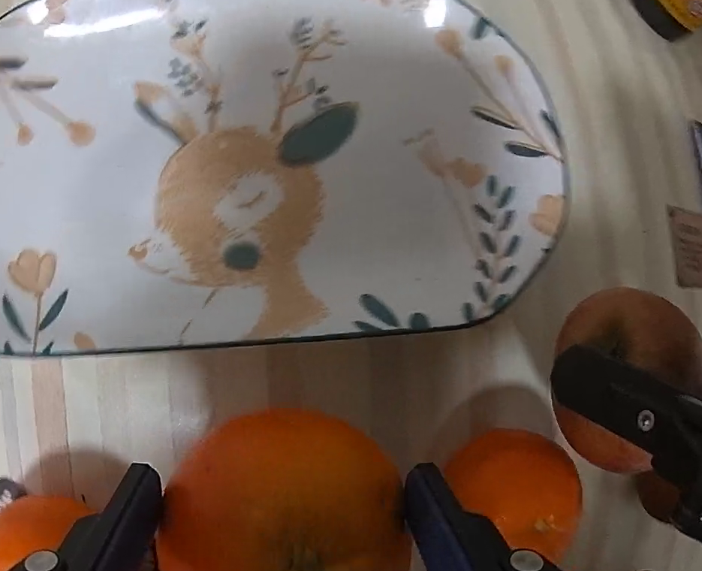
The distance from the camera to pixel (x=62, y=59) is 15.6 cm.
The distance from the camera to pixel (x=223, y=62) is 17.4 cm.
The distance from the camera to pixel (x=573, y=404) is 12.2 cm.
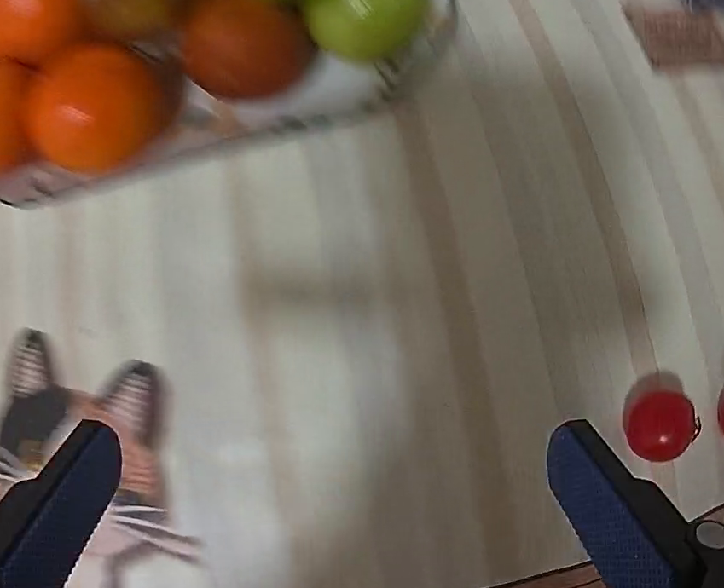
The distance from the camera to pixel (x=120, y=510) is 21.2 cm.
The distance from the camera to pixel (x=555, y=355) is 21.8 cm.
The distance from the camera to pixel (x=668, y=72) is 24.2 cm.
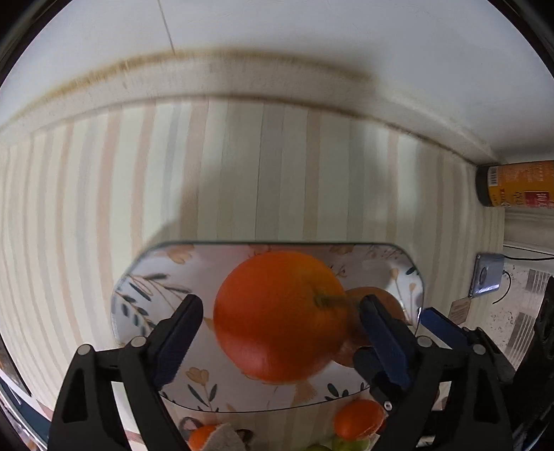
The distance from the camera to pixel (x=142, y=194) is 14.7 cm.
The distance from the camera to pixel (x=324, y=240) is 17.6 cm.
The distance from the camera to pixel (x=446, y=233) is 20.7 cm.
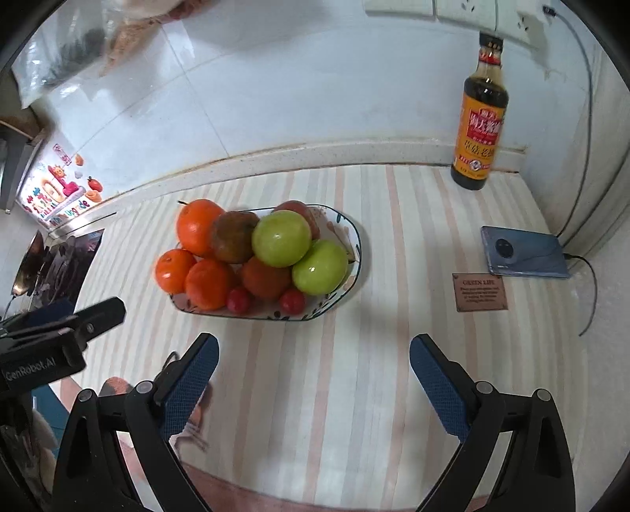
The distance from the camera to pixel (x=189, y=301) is 30.0 cm.
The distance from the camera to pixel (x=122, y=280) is 38.0 cm.
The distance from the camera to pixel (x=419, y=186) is 33.7 cm.
